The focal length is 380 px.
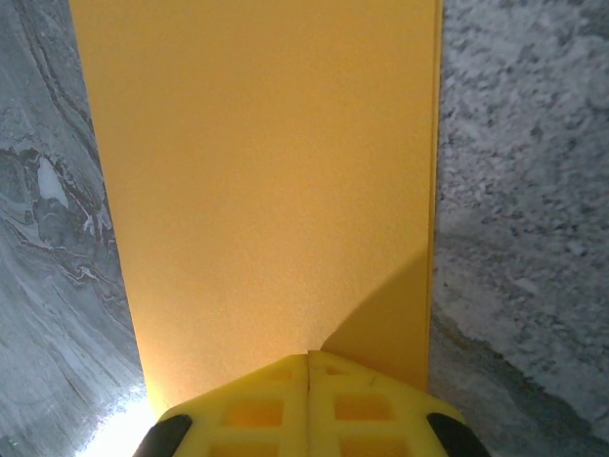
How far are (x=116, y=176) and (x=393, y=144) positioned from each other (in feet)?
0.291

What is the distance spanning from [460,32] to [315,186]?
0.119 feet

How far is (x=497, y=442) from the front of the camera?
7.3cm

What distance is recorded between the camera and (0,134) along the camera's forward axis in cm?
16.0

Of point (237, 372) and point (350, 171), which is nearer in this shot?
point (350, 171)

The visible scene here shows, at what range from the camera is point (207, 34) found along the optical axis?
0.268 ft

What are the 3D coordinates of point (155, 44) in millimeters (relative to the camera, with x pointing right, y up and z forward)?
(-36, 44, 91)

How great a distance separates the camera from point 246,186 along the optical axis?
8.7 centimetres

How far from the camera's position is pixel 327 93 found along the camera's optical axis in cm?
7.1

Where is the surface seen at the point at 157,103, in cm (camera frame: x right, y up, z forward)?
(-3.7, 3.2, 9.6)

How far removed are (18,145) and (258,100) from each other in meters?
0.130

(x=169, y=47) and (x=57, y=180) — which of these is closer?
(x=169, y=47)

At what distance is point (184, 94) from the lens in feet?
0.297

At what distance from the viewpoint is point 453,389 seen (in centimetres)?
7.5

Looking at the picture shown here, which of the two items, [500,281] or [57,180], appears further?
[57,180]

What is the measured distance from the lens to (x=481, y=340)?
6.9cm

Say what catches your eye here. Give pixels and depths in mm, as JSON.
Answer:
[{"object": "paper", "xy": [265, 168], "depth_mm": 83}]

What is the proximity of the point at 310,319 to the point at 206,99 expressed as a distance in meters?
0.056
